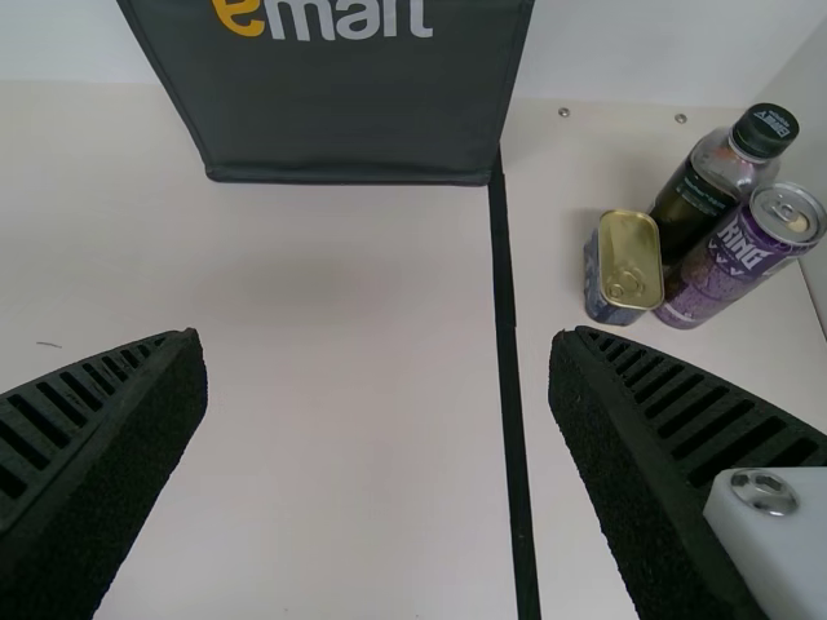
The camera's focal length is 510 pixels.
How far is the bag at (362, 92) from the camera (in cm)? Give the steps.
Real span ≈ 28.7 cm
Opposite edges: (168, 92), (511, 92)
Span in pixels = 511 - 168 = 343 px
Depth = focal length * real span / span in pixels = 510 * 28.7 / 343 = 42.7 cm
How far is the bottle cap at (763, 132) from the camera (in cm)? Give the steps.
Real span ≈ 4.1 cm
Opposite edges: (744, 151), (786, 110)
Span in pixels = sqrt((786 - 744)^2 + (151 - 110)^2) = 59 px
Depth = focal length * real span / span in pixels = 510 * 4.1 / 59 = 35.4 cm
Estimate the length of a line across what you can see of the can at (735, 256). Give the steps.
Real span ≈ 5.2 cm
Opposite edges: (712, 232), (760, 282)
Span in pixels = sqrt((760 - 712)^2 + (282 - 232)^2) = 69 px
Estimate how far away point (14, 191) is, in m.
0.507
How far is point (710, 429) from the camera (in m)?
0.078
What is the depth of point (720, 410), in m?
0.080
